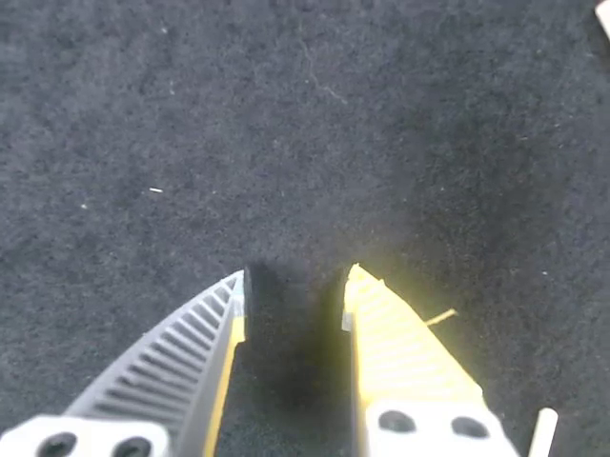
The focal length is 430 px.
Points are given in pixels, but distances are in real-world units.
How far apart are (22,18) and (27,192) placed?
0.137 ft

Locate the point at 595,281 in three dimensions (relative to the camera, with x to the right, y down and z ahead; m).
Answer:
(0.097, 0.019, 0.139)

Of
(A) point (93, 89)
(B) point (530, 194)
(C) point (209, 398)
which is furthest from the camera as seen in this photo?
(B) point (530, 194)

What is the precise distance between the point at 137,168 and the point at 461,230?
0.093m

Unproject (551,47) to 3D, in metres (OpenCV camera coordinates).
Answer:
(0.070, -0.048, 0.118)

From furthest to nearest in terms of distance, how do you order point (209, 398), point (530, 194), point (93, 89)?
point (530, 194) → point (93, 89) → point (209, 398)

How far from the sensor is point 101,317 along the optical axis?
0.122 m

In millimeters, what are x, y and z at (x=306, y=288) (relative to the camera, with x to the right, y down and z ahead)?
(4, 19, 127)

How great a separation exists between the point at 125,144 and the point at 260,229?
0.136 feet

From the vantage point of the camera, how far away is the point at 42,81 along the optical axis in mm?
105

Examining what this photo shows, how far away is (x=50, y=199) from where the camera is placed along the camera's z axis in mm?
112

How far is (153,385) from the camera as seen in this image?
82 millimetres

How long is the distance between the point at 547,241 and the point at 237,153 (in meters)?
0.098

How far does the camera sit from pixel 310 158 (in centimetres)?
11.7

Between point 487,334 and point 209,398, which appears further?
point 487,334

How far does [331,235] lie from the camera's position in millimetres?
124

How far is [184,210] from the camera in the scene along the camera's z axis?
11.7cm

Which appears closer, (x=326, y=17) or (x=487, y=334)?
(x=326, y=17)

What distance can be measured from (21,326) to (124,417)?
2.59 inches

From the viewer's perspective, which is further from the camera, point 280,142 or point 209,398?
point 280,142

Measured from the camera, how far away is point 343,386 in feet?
0.449

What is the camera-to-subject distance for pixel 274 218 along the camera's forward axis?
0.121m

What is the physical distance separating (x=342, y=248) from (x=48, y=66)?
0.289ft
